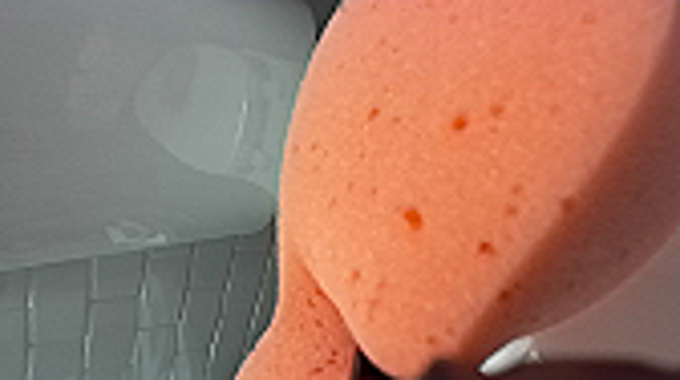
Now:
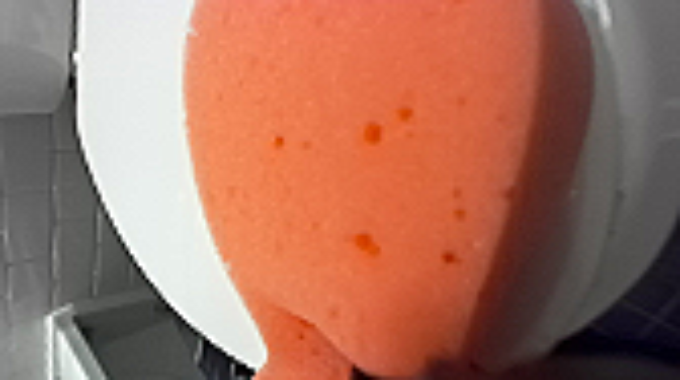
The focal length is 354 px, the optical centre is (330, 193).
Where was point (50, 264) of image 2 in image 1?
[207, 353]
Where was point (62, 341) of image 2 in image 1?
out of view
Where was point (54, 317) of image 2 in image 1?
out of view
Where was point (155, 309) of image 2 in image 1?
out of view
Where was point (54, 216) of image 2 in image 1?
[221, 310]
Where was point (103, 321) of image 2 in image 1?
out of view
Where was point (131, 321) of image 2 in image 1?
out of view
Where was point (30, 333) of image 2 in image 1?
out of view
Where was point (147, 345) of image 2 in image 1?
out of view
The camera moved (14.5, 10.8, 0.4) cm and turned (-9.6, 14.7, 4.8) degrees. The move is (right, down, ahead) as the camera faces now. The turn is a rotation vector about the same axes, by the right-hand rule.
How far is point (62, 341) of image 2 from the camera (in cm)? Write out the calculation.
Match in image 1: out of view, so can't triangulate
Estimated depth: about 75.4 cm
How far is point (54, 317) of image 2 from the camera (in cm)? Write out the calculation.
Match in image 1: out of view, so can't triangulate
Estimated depth: about 78.3 cm
